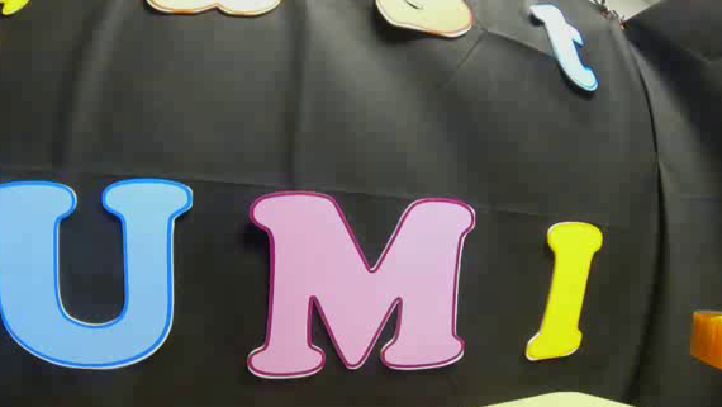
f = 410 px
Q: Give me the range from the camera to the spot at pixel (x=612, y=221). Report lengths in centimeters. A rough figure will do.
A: Looks like 80 cm.
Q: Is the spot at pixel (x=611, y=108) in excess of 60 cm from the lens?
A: Yes.
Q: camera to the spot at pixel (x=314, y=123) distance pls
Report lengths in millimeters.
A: Maybe 609 mm.
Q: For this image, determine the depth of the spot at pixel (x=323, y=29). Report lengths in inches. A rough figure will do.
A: Around 25 in.
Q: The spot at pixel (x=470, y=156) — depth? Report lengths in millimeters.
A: The camera is 691 mm from the spot at pixel (x=470, y=156).
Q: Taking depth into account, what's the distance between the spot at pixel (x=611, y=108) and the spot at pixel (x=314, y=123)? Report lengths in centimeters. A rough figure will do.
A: Best guess: 70 cm.
